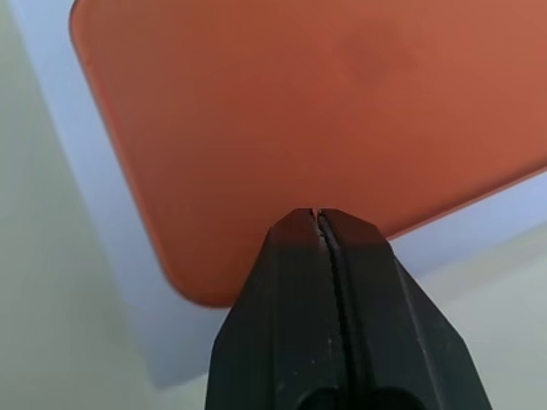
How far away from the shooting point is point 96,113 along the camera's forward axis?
0.331ft

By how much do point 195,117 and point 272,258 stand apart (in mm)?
40

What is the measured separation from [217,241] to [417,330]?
0.145ft

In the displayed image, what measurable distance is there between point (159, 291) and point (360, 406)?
4.8cm

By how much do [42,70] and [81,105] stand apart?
11mm

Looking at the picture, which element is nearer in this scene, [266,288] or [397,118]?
[266,288]

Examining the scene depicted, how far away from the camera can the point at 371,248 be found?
0.08 m

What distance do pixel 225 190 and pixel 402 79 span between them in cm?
4.3

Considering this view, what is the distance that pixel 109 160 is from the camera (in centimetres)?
10.0

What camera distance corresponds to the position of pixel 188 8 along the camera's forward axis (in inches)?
4.20

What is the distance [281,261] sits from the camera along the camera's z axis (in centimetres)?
7.3

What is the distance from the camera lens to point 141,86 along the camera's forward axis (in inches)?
4.03

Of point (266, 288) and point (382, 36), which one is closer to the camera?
point (266, 288)

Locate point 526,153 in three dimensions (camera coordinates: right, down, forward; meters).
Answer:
(0.052, -0.010, 0.108)

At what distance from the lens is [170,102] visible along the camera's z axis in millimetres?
103

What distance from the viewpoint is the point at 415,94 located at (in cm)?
10.9

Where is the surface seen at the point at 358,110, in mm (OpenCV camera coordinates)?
(17, -19, 107)

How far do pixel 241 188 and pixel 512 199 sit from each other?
5.4cm

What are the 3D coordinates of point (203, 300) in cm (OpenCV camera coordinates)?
(-1.3, 1.7, 9.6)

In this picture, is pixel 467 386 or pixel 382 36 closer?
pixel 467 386

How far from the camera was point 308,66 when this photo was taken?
10.8cm
